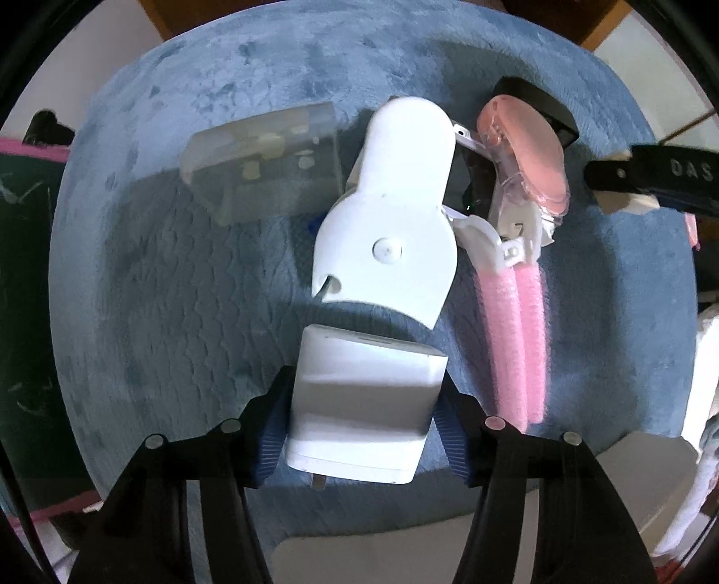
From where the picture was taken, the spot at <337, 391> is about ninety-two millimetres away.
Looking through the camera, the spot at <558, 219> is about ninety-five millimetres away.
Of the spot at <386, 222> and the spot at <549, 273>, the one in front from the camera's view is the spot at <386, 222>.
The distance of the spot at <549, 273> from the spot at <162, 340> is about two hundred twelve millimetres.
Depth-wise, of the spot at <428, 121> and the spot at <256, 280>, the nearer is the spot at <428, 121>.
